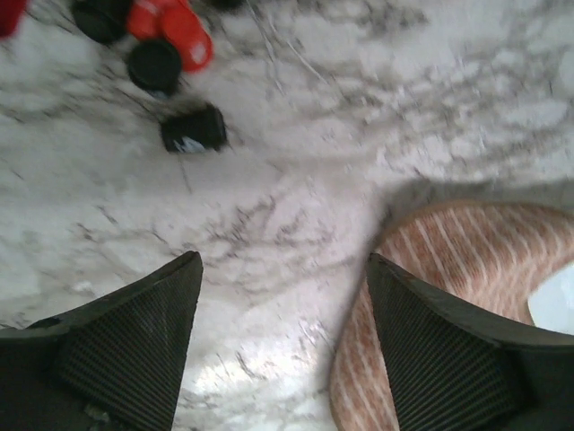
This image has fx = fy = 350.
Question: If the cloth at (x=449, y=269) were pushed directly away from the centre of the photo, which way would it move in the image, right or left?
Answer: right

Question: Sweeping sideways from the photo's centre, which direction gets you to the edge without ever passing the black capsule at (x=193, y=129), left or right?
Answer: right

